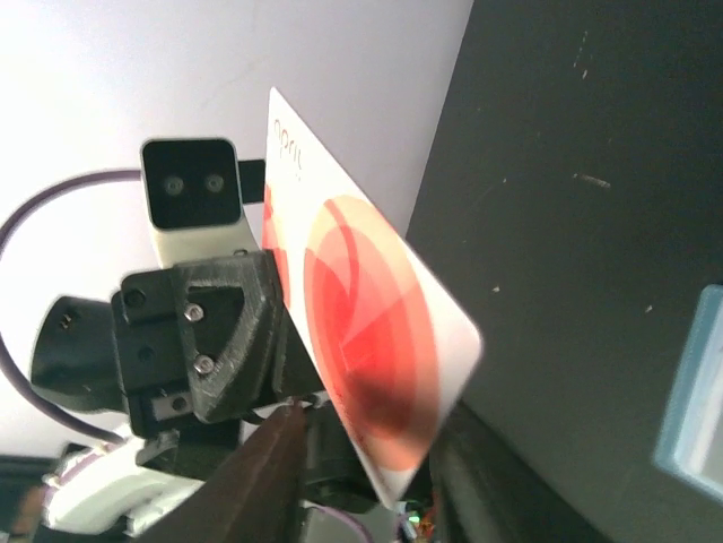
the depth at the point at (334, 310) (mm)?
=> Close to 98 mm.
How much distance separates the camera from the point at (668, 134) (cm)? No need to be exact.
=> Estimated at 29 cm.
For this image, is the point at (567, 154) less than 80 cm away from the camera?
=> yes
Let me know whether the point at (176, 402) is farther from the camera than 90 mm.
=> yes
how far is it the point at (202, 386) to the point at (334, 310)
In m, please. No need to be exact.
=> Close to 0.09 m.
